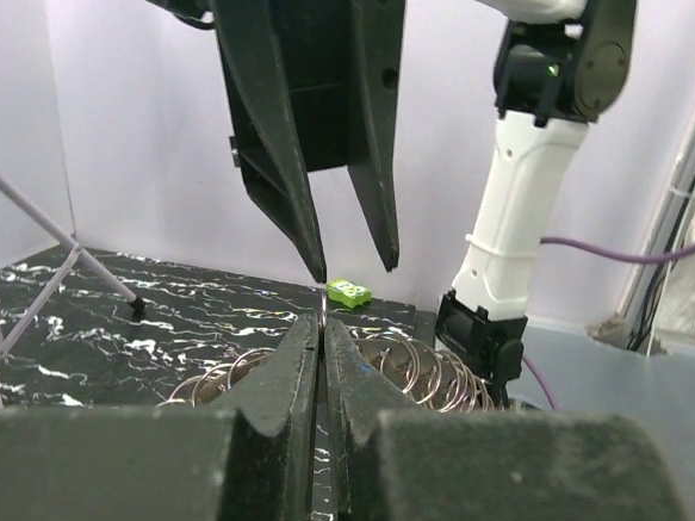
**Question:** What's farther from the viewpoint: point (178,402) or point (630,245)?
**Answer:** point (630,245)

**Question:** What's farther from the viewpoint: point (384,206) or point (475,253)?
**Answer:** point (475,253)

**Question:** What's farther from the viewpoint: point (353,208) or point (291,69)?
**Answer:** point (353,208)

